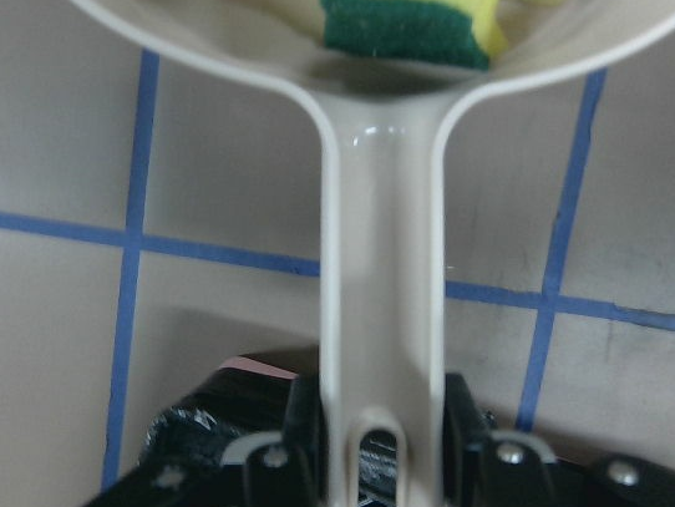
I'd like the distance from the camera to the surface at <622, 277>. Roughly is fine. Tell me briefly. 32 cm.
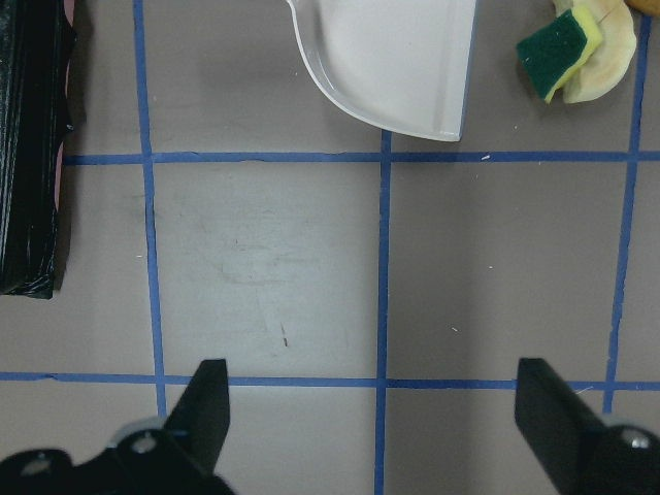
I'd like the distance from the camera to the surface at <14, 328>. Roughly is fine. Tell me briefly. 51 cm.
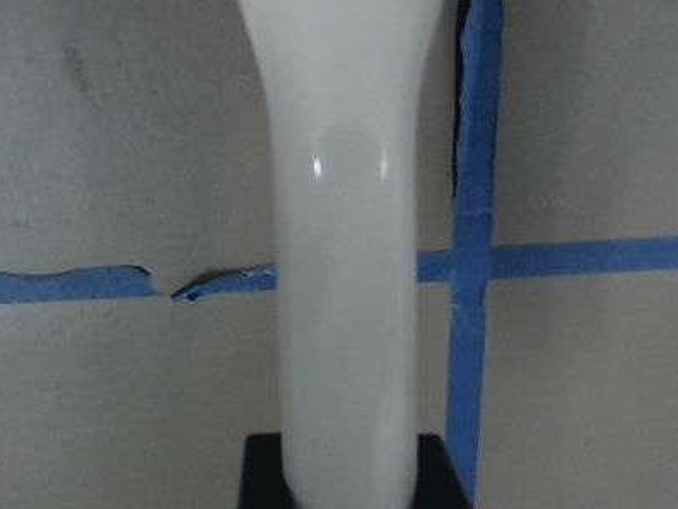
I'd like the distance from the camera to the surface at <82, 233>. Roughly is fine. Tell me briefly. 20 cm.
